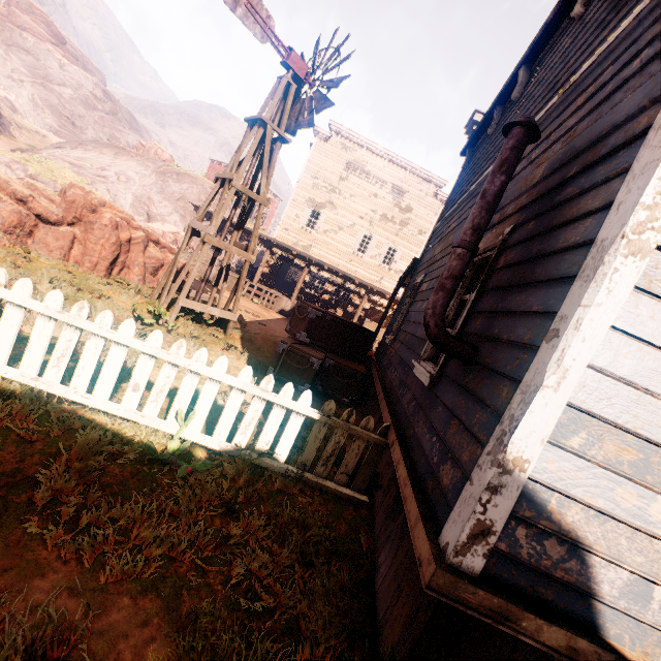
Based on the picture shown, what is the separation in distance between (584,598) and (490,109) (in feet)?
27.3

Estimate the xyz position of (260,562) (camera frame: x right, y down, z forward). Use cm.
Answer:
(-55, 182, 260)

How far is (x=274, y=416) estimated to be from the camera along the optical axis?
3711 millimetres

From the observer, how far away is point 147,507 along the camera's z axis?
2.53m

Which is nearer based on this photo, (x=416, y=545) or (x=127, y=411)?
(x=416, y=545)

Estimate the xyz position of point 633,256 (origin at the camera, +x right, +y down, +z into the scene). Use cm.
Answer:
(144, -35, 157)

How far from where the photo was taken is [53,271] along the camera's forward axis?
7469 millimetres

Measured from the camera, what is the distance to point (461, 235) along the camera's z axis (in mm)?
2611

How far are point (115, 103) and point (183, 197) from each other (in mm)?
45850

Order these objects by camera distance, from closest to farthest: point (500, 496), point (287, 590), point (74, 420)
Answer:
point (500, 496) → point (287, 590) → point (74, 420)

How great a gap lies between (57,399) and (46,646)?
8.52 ft

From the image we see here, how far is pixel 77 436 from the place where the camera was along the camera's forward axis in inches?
122

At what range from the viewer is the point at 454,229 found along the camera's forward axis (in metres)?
6.12

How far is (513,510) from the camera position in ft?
5.61

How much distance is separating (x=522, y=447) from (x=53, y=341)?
5989 mm

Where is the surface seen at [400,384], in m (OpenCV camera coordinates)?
(1.00, 0.78, 4.76)

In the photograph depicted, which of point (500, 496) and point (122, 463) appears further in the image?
point (122, 463)

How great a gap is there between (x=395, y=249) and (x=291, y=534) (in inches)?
900

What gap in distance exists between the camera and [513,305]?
236 centimetres

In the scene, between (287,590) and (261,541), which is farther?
(261,541)

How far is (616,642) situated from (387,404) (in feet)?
9.92

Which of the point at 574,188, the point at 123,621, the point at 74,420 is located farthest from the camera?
the point at 74,420

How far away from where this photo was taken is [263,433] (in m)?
3.72
